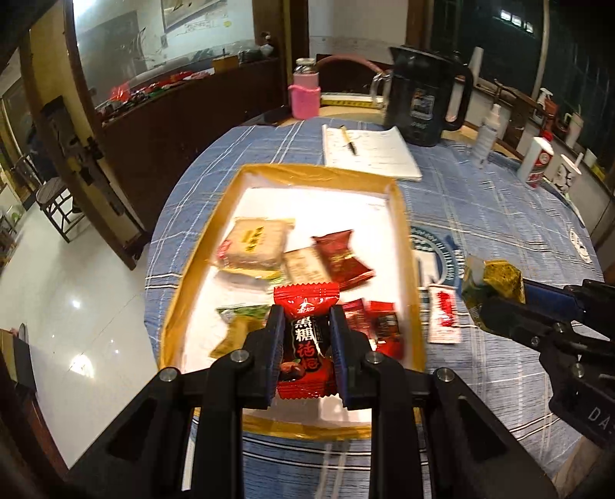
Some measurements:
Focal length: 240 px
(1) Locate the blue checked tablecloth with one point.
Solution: (500, 215)
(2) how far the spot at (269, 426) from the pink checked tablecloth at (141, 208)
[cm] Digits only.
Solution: Not visible.
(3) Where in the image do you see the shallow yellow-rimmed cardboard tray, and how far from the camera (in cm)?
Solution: (404, 246), 25.3 centimetres
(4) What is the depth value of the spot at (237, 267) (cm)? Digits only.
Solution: 23.3
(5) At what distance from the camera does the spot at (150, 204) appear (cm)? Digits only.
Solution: 109.7
